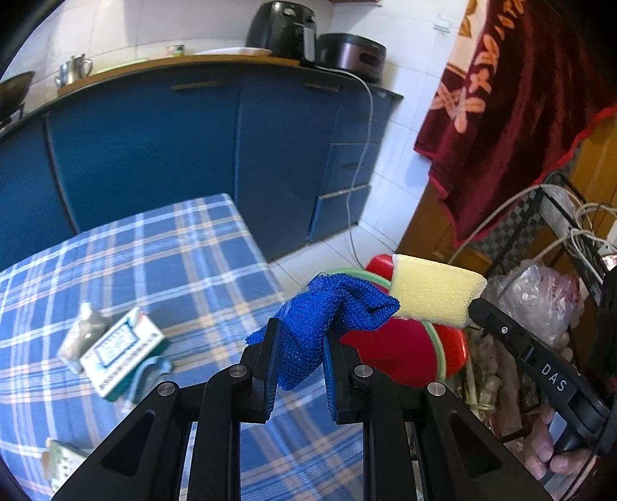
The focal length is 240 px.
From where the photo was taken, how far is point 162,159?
44.3cm

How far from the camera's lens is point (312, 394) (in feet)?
0.611

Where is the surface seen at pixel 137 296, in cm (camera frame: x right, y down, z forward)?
(-18.7, 3.7, 22.0)

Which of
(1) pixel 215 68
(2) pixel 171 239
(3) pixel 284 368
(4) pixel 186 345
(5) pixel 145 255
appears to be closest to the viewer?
(3) pixel 284 368

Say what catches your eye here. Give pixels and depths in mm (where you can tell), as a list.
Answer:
- blue cloth [328,315]: 101 mm
- table [135,269]: 243 mm
- green-and-white box [119,347]: 158 mm
- pale yellow sponge [435,292]: 172 mm
- crinkled silvery wrapper [83,331]
- red bin [405,347]: 386 mm

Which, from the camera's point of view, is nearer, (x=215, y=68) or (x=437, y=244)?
(x=215, y=68)

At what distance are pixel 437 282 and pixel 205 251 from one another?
260 mm

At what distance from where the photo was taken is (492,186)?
0.599 meters

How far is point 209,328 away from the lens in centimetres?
21.4

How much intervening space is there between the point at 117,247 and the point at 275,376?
0.317 meters

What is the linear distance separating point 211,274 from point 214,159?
42.1cm

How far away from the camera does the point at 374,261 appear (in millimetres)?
465

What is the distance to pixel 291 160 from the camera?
28.89 inches

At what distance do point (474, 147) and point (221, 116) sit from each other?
2.611 feet

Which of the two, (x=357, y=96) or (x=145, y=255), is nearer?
(x=145, y=255)

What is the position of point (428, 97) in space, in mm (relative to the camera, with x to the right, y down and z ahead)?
(544, -726, 745)

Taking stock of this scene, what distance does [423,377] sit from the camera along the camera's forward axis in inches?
12.23

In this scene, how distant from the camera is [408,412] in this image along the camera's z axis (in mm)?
60
